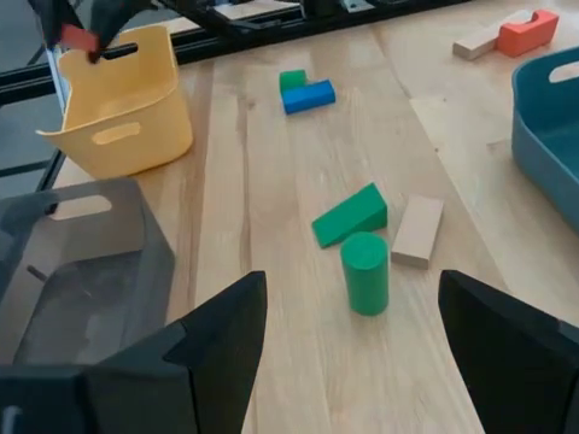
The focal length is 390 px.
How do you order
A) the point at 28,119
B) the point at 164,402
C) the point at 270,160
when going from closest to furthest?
the point at 164,402 < the point at 270,160 < the point at 28,119

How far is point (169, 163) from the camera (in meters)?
0.440

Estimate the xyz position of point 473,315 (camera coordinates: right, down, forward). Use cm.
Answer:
(4.1, 2.2, 8.4)

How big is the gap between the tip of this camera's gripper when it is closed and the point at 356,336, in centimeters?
17.5

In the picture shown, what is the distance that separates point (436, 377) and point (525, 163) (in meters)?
0.199

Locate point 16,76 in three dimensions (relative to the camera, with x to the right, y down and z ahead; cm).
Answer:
(-42.6, -22.0, 63.3)

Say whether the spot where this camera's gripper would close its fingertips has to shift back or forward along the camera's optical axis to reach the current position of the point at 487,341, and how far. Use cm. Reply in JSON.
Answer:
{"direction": "back", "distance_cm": 3.0}

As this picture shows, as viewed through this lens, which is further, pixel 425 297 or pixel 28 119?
pixel 28 119

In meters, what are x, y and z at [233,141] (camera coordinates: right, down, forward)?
(-0.062, -0.085, 0.443)

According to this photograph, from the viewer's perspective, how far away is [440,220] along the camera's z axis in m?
0.308

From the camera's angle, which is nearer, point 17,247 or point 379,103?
point 17,247

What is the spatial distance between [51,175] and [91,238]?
184mm

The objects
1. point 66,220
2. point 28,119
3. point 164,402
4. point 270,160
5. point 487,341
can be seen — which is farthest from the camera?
point 28,119

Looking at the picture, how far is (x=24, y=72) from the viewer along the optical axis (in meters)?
0.637

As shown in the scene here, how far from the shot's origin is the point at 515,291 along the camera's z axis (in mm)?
263

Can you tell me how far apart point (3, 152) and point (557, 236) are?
8.678 feet

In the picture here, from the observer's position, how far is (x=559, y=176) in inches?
10.65

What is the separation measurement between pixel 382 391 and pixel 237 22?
1.762 feet

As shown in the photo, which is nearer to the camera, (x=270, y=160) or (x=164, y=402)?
(x=164, y=402)

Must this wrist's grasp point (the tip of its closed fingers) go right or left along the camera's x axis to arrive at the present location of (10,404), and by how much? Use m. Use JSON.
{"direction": "left", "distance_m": 0.043}

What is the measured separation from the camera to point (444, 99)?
1.365 ft

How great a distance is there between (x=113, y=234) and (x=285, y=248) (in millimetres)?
149

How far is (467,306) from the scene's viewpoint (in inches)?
3.39

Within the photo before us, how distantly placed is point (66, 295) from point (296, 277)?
202mm

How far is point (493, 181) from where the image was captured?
329mm

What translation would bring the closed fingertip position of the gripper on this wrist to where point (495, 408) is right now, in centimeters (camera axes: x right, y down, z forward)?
(2.5, 2.0, -3.2)

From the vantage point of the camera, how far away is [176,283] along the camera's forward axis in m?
0.331
